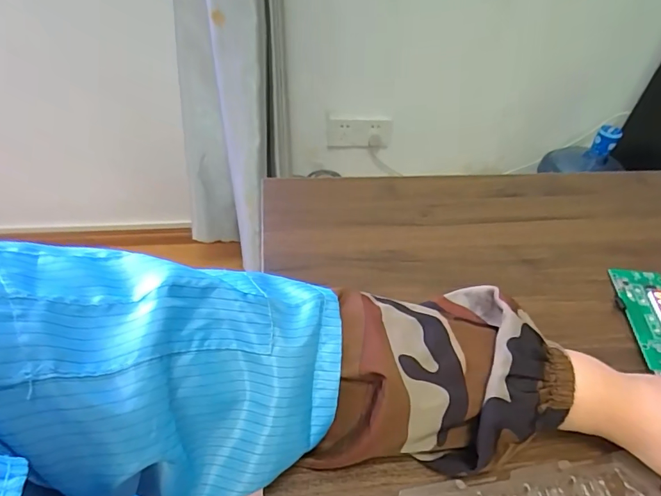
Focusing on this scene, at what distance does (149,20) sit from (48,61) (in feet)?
0.837

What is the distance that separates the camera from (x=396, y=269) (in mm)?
395

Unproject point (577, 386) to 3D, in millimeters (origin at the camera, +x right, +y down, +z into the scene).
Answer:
(149, 83, 263)

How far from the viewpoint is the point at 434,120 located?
1.622 metres

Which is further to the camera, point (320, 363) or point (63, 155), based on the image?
point (63, 155)

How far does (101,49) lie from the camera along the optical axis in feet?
3.252

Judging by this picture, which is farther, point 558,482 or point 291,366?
point 558,482

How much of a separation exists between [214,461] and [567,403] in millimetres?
204

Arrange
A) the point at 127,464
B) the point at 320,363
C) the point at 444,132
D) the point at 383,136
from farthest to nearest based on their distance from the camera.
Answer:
the point at 444,132, the point at 383,136, the point at 320,363, the point at 127,464

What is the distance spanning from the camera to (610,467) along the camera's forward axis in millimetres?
263

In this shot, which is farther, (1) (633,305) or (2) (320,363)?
(1) (633,305)

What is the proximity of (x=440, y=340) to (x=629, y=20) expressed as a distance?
1.543m

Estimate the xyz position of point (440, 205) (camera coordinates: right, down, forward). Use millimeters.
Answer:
(115, -44, 458)

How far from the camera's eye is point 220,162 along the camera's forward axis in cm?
109.2

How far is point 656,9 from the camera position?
4.194 feet

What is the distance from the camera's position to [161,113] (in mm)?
1082

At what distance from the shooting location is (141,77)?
102.8cm

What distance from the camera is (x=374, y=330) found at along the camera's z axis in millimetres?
264

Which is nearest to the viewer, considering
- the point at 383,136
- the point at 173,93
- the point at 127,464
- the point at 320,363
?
the point at 127,464

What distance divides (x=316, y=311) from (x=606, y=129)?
1.148m

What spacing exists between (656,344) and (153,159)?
111.6 centimetres

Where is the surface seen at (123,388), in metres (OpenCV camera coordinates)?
(-0.082, 0.056, 0.180)

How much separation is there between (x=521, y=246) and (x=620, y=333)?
0.361ft
